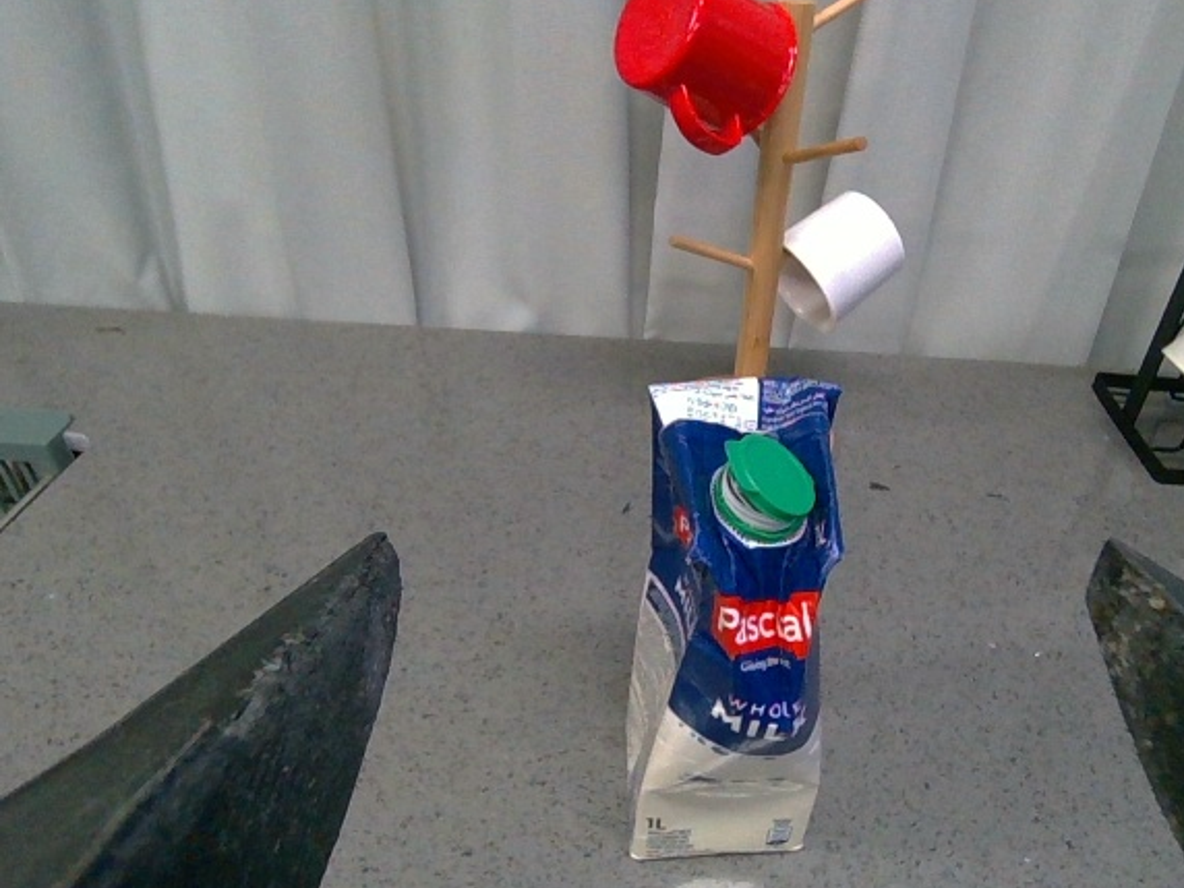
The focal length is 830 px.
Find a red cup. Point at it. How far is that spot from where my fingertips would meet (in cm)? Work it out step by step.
Where the fingertips would meet: pixel (746, 565), depth ≈ 10.2 cm
Red cup: pixel (711, 48), depth ≈ 40.2 cm
Ahead = object depth − fingertip depth = 40.2 − 10.2 = 30.0 cm
Right of the fingertips ≈ 1.4 cm
Down from the fingertips ≈ -19.7 cm
Straight-line distance = √(ahead² + right² + down²) = √(30.0² + 1.4² + (-19.7)²) = 35.9 cm
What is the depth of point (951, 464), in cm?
59.1
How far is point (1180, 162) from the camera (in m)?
0.635
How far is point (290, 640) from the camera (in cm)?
7.7
